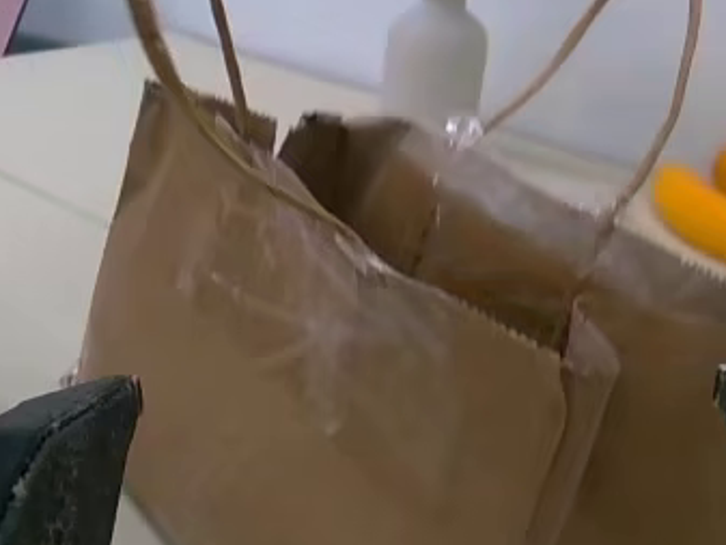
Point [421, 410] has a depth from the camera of 0.186 m.
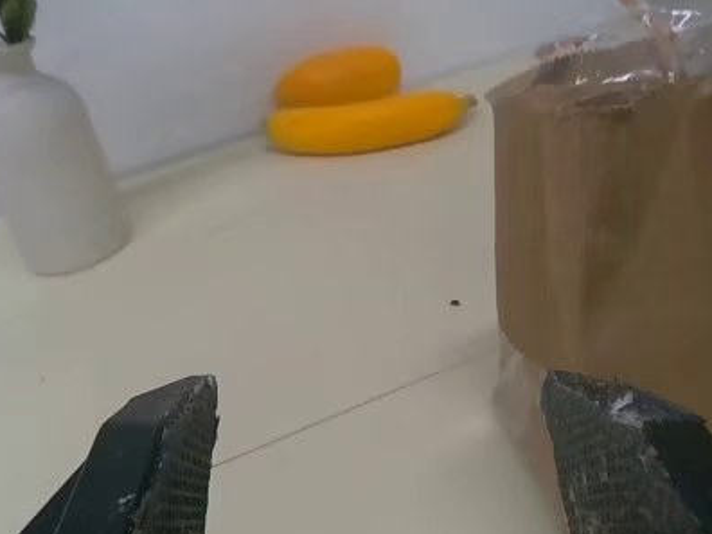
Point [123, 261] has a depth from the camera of 0.474 m.
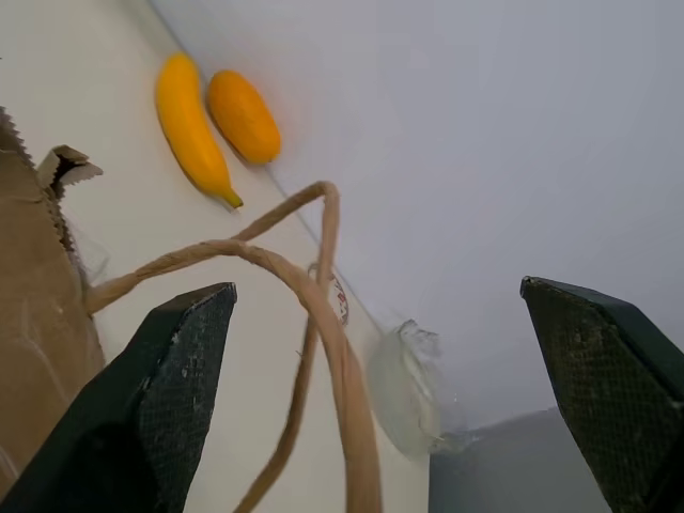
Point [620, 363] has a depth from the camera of 0.068 m.
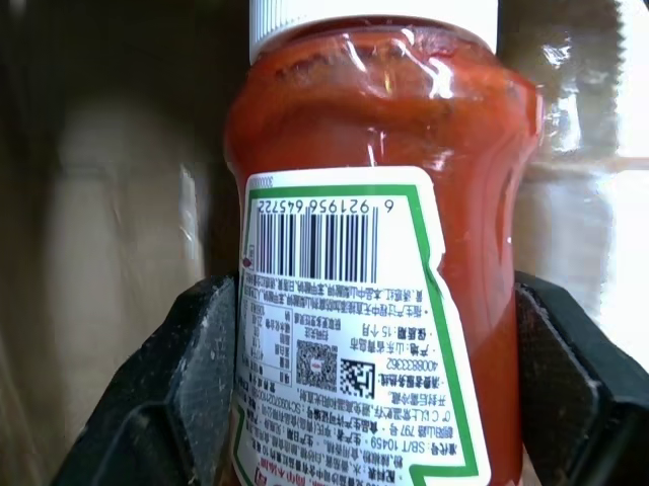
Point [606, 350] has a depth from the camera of 0.062 m.
